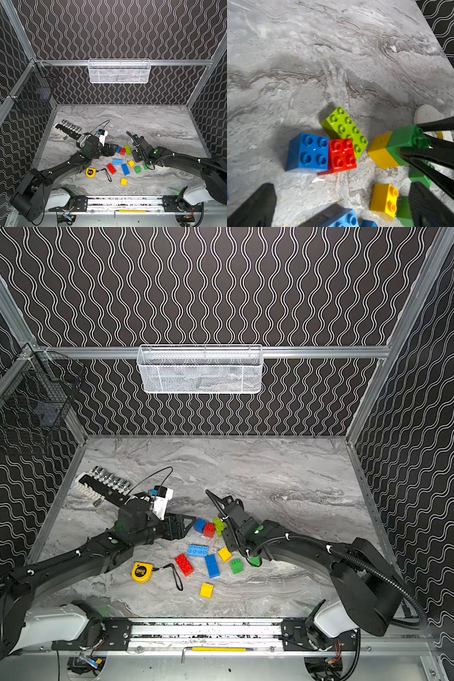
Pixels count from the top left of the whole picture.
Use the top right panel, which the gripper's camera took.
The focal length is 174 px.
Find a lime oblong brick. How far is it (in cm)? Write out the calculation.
Location: (345, 130)
Edge pixels: (330, 114), (361, 154)
Span in the image = √((361 − 330)² + (154 − 114)²) = 51 px
Real span ≈ 6.4 cm
Distance = focal length × real span / span in the image = 174 × 6.4 / 51 = 21.8 cm
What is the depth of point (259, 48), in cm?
22.7
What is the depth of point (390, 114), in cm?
32.2
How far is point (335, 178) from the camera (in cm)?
21.7
